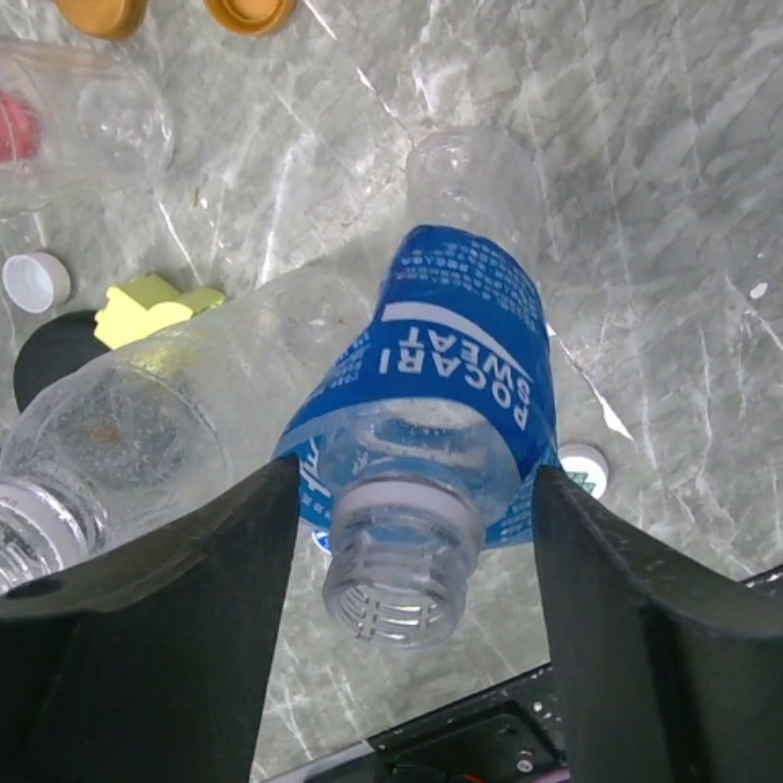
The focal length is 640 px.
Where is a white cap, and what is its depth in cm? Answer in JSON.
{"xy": [38, 281], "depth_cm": 34.0}
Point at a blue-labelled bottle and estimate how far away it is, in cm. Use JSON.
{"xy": [421, 439], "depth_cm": 13.7}
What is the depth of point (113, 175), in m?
0.279
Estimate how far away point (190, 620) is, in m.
0.083
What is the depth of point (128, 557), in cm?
8.8
